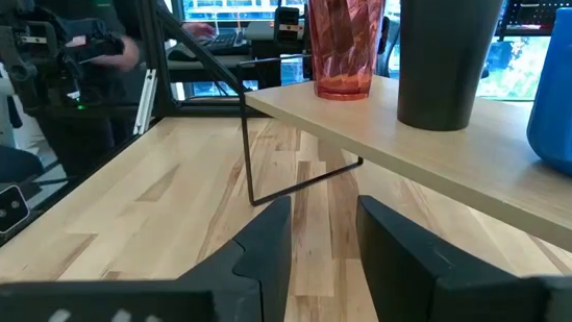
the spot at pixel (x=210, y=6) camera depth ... 3613 mm.
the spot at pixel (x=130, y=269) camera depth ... 345 mm.
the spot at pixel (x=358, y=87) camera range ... 343 mm.
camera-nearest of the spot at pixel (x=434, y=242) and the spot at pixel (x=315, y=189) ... The spot at pixel (x=434, y=242).
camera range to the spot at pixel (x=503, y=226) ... 392 mm.
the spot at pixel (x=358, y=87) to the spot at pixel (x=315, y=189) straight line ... 182 mm.
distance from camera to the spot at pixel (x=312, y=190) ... 480 mm.
